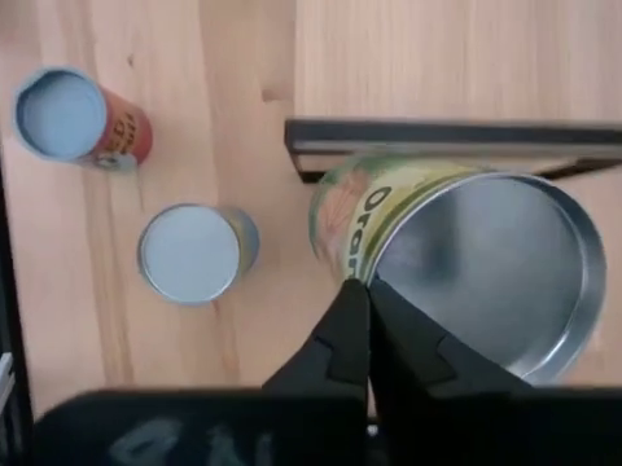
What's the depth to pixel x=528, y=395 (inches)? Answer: Around 1.4 in
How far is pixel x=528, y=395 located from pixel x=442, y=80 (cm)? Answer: Around 21.2 cm
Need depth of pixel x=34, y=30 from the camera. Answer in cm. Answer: Around 36.9 cm
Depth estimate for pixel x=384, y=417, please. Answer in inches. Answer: Around 3.2 in
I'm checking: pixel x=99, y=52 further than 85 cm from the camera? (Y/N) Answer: N
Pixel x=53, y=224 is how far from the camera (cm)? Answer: Around 37.2 cm
